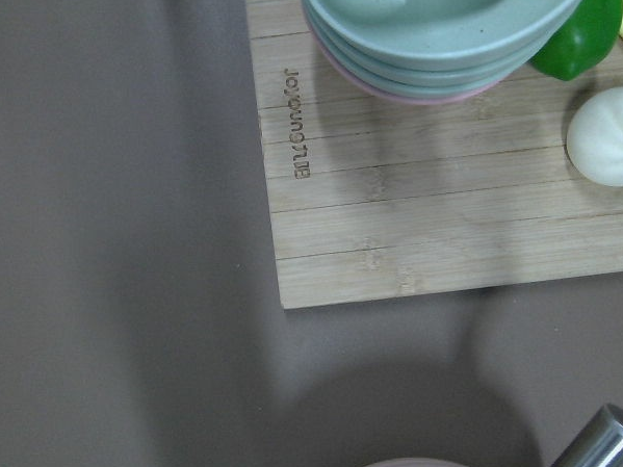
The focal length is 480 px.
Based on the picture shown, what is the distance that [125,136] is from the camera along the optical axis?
328 mm

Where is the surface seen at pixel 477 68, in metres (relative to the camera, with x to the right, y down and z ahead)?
(0.072, -0.071, 0.206)

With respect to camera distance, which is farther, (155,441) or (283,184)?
(155,441)

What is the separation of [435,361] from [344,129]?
0.169m

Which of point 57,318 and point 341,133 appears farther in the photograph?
point 57,318

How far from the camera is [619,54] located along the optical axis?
0.306 m

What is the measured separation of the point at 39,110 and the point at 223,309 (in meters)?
0.185

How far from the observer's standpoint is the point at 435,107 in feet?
1.010

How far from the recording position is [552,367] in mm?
330

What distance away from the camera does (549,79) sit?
307 mm

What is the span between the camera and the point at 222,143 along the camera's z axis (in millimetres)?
327

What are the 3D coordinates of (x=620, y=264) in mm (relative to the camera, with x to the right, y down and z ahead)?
(202, 20, 313)

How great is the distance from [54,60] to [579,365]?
41.5 centimetres

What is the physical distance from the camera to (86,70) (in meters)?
0.327

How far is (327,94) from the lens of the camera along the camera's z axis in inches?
12.14

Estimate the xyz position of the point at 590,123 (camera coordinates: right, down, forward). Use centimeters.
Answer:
(16.7, -6.6, 28.6)

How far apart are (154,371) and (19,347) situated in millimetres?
96

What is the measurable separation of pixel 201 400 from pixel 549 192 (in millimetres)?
272

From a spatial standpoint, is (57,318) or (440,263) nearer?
(440,263)

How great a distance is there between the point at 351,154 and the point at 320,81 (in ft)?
0.166

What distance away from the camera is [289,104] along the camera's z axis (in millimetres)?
310
